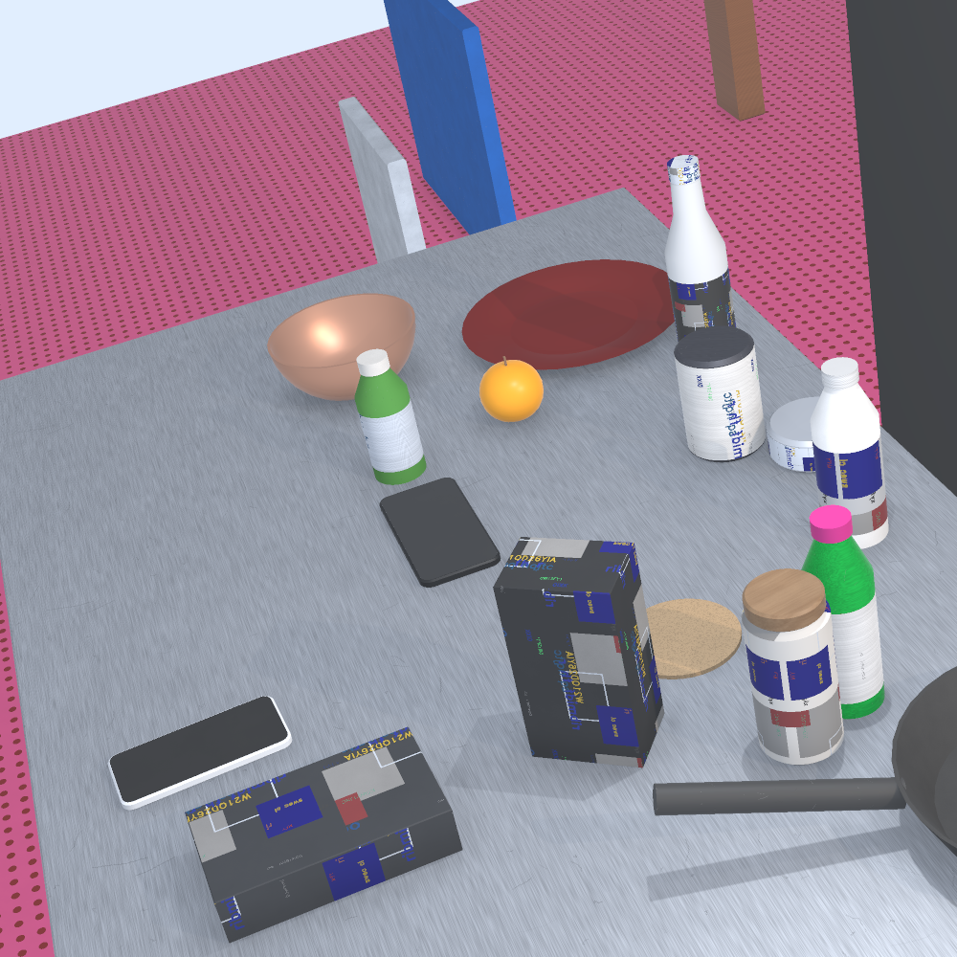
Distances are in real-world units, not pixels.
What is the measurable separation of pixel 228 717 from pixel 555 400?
0.532 m

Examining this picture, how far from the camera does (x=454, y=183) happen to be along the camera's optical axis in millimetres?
4478

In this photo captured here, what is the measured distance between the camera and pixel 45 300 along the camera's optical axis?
467.3cm

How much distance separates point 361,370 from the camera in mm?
1730

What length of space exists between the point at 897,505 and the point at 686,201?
36.4 cm

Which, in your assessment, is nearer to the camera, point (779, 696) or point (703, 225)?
point (779, 696)

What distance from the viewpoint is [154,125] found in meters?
5.632

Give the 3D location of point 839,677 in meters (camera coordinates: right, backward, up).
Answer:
(0.270, -1.353, -0.148)

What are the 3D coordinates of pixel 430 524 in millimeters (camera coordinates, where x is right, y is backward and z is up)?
(-45, -1693, -43)

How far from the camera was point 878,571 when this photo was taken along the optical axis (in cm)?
151.8

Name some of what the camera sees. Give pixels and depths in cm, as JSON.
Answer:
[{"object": "phone", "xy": [198, 752], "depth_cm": 147.6}]

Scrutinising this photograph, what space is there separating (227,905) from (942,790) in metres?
0.514

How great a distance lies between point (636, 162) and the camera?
15.377 feet

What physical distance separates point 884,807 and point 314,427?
2.789 ft

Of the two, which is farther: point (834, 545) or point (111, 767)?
point (111, 767)

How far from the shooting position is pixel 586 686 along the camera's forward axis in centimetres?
134.3

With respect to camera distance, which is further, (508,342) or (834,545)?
(508,342)

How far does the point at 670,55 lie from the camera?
5289 mm
